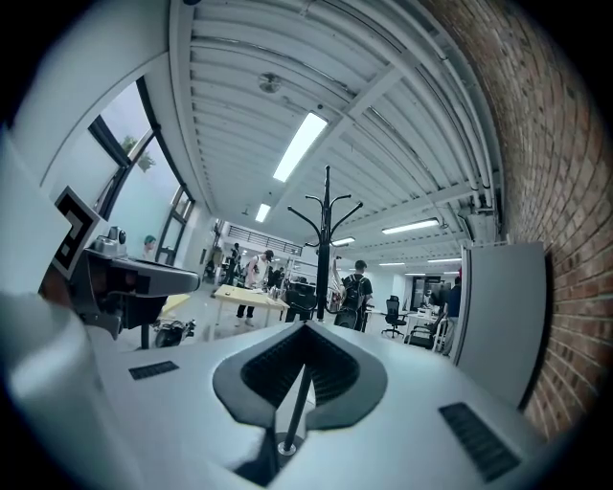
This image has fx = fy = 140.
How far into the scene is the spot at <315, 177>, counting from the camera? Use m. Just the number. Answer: 2.40
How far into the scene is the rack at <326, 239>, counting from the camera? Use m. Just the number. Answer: 0.69
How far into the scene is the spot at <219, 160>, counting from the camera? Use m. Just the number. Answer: 2.19
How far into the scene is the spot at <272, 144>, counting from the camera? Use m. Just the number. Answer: 1.81
